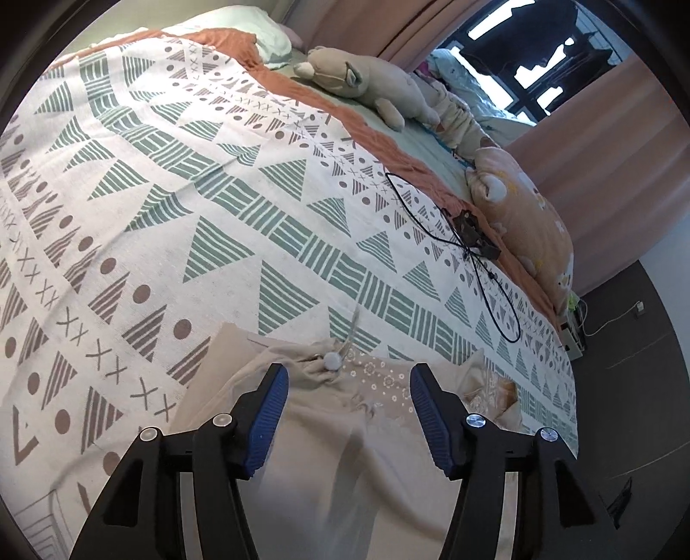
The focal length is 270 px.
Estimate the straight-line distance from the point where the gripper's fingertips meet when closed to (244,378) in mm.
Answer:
90

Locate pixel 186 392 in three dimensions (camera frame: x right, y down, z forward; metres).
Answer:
(-0.115, 0.067, 0.159)

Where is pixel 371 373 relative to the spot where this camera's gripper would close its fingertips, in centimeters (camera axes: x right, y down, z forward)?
(2.4, 3.5, 11.2)

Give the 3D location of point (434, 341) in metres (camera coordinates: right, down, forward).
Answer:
(0.117, 0.055, 0.337)

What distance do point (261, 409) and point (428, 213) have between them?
0.515 meters

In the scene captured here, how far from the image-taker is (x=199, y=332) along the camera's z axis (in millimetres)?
186

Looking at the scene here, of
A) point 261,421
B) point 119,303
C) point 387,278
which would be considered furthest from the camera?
point 387,278

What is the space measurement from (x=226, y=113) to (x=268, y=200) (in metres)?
0.220

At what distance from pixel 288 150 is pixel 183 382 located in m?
0.333

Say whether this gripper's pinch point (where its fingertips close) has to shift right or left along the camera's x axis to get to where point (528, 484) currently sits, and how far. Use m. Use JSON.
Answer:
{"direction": "right", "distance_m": 0.054}

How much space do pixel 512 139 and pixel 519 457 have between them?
1.719m

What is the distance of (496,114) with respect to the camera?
1.174 metres

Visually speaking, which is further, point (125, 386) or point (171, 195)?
point (171, 195)

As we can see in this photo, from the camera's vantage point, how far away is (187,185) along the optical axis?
23.6 centimetres

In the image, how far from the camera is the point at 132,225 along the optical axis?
0.591 feet

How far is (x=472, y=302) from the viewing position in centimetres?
44.7

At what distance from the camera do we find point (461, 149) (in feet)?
3.616

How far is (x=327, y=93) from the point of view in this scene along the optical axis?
2.131 feet

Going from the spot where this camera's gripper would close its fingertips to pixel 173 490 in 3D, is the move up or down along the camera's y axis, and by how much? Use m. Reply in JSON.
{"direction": "down", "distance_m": 0.021}

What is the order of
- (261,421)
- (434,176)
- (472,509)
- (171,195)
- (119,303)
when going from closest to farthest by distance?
(472,509) < (261,421) < (119,303) < (171,195) < (434,176)

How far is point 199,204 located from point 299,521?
303mm

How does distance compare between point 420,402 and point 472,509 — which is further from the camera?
point 420,402

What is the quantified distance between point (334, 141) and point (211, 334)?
1.438 ft

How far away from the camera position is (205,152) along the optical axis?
0.271 metres

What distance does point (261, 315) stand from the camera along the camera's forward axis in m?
0.227

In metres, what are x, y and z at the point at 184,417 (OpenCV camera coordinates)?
(-0.113, 0.083, 0.149)

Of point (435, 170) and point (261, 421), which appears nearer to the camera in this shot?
point (261, 421)
